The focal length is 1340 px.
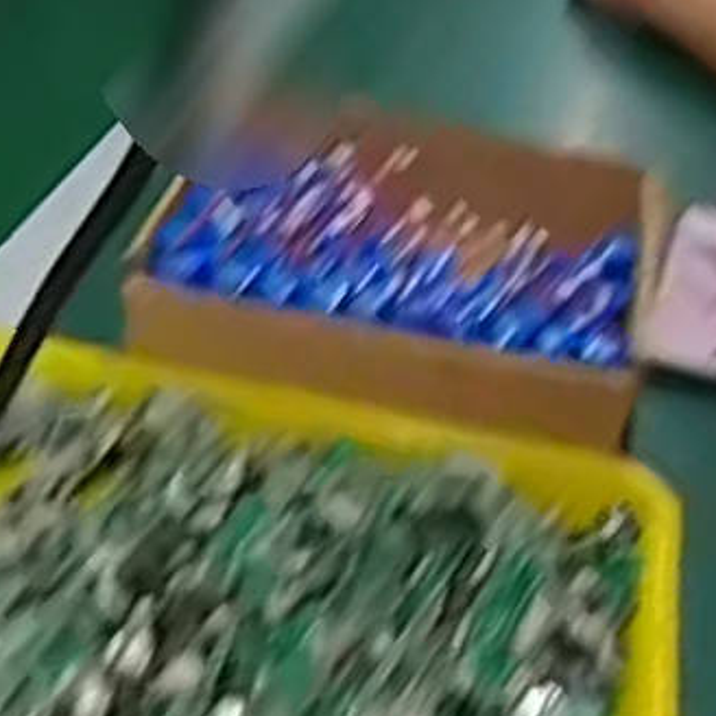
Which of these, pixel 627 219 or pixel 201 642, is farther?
pixel 627 219

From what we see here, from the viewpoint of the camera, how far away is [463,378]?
0.532 m

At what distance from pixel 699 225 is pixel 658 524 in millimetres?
253

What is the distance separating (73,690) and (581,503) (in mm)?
216

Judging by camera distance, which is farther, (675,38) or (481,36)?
(481,36)

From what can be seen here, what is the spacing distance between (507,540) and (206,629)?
0.110m

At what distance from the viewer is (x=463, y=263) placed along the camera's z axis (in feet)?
1.828

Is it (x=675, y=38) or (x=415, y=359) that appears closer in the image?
(x=415, y=359)

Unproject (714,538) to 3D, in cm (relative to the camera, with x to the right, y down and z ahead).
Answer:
(19.8, 10.0, 74.5)

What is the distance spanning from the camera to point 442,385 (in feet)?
1.756

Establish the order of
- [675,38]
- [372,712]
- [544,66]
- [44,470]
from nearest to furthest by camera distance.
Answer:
[372,712] → [44,470] → [675,38] → [544,66]

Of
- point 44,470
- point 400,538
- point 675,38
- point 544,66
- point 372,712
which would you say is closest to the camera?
point 372,712

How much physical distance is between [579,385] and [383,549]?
10.7 centimetres

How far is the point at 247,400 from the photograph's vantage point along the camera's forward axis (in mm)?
541

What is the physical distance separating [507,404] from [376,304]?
6.7cm

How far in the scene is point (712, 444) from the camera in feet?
2.327

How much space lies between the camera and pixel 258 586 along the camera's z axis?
0.443m

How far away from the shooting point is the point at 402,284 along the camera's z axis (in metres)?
0.546

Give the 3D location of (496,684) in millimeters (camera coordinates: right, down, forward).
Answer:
(44, 103, 431)

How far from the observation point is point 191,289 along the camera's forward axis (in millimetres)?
538

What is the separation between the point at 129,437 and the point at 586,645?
0.194 m

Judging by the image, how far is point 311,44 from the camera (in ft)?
4.419

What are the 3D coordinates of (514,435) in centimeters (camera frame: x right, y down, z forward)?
(6.3, 3.1, 53.7)
